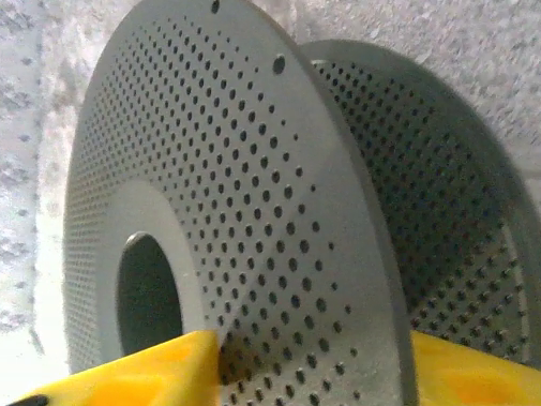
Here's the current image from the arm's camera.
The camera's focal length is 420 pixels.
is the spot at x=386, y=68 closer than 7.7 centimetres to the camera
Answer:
No.
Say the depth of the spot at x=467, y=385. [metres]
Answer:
Roughly 0.068 metres.
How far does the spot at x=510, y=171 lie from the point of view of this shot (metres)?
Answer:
Roughly 0.105 metres.
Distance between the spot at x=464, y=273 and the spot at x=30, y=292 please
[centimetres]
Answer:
Roughly 75.0 centimetres.
